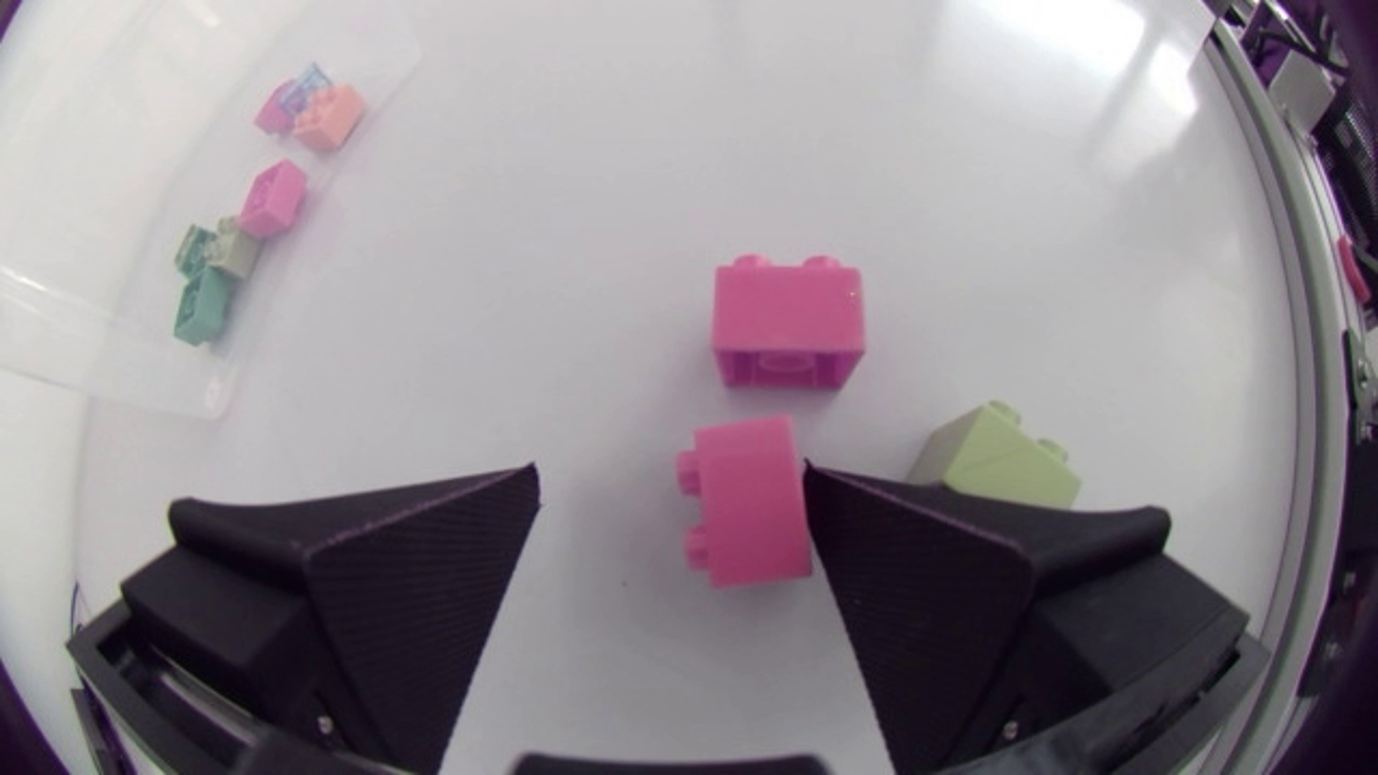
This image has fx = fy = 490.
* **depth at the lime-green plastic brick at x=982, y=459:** 8.0 centimetres
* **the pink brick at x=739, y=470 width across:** 1.9 centimetres
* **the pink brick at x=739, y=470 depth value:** 9.0 centimetres
